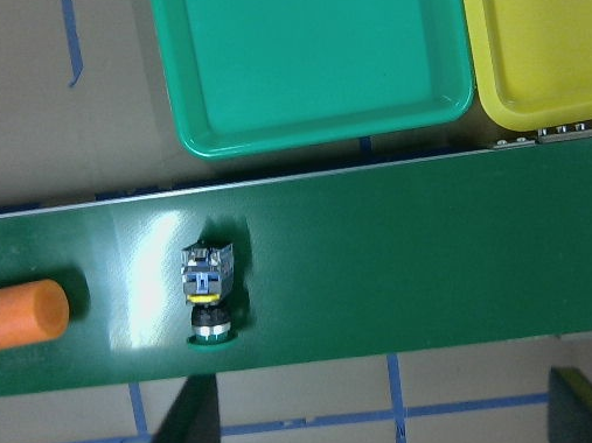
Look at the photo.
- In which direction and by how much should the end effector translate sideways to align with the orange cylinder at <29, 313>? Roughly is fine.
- 25 centimeters to the left.
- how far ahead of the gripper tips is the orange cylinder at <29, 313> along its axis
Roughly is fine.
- 24 centimeters.
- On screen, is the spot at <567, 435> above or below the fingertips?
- Below.
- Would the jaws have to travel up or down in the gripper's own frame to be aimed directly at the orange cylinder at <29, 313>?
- Down.
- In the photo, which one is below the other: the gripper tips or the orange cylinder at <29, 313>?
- The gripper tips.
